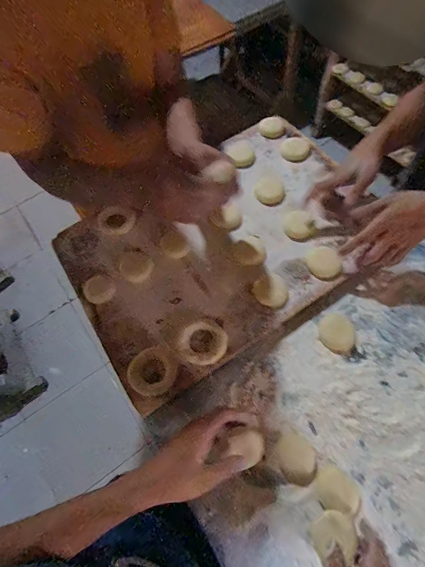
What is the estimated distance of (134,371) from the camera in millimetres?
544

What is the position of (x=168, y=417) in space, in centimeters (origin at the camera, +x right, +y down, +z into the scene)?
(-7.1, 21.6, 52.4)

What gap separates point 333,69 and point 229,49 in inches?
26.69

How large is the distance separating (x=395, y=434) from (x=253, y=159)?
59.1 cm

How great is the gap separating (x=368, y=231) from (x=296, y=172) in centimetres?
22.4

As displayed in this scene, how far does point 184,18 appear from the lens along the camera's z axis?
958mm

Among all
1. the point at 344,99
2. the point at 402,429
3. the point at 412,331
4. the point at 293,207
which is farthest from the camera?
the point at 344,99

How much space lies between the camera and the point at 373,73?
5.105ft

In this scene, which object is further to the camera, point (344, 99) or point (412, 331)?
point (344, 99)

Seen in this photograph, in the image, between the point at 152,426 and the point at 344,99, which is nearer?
the point at 152,426

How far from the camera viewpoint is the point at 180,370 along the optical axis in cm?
53.7

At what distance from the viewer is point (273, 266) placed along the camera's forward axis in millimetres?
623

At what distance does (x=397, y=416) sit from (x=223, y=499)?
11.49 inches

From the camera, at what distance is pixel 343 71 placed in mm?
1644

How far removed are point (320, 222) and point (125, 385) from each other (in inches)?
18.56

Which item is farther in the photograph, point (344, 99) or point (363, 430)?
point (344, 99)

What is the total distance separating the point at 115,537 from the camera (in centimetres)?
39.7

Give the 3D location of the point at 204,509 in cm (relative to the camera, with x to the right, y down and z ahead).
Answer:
(-1.2, 31.7, 45.6)

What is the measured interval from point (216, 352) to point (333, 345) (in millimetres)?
202

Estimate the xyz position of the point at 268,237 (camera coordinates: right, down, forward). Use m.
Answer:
(0.113, -0.092, 0.657)

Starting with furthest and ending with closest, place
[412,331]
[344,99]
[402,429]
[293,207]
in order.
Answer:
1. [344,99]
2. [293,207]
3. [412,331]
4. [402,429]

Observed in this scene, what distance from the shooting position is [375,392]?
52.1cm

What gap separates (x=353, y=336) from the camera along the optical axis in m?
0.57
